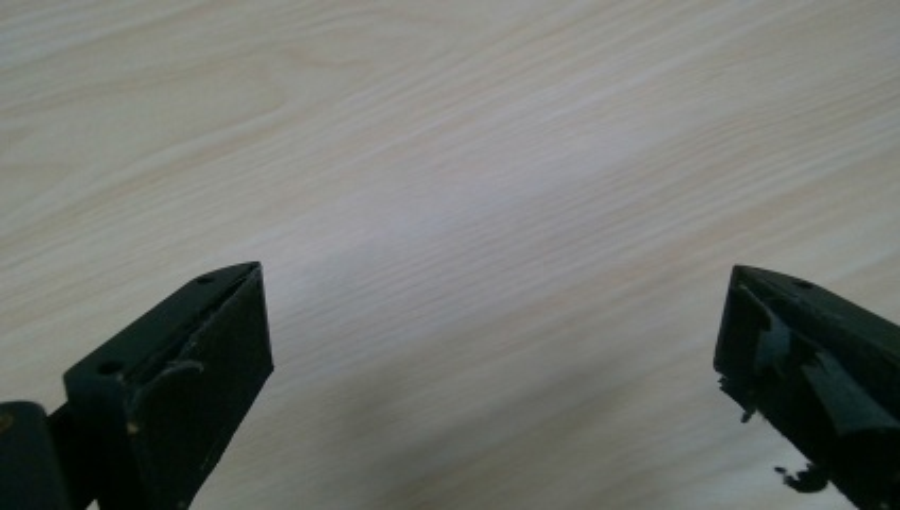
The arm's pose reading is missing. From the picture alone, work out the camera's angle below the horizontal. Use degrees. About 70°.
